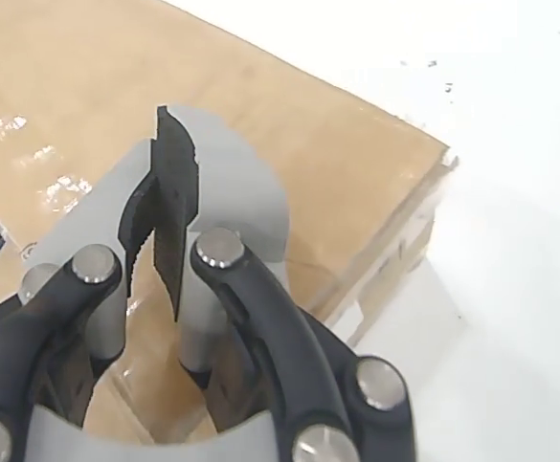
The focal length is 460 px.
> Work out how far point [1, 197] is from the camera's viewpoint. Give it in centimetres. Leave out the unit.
16.9
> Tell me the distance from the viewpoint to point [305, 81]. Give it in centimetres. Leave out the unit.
15.9
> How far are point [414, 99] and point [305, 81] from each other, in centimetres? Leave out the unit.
18.2
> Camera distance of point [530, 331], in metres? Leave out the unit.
0.281
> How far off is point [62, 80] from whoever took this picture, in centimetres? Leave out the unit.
18.5
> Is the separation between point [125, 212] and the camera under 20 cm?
Yes.
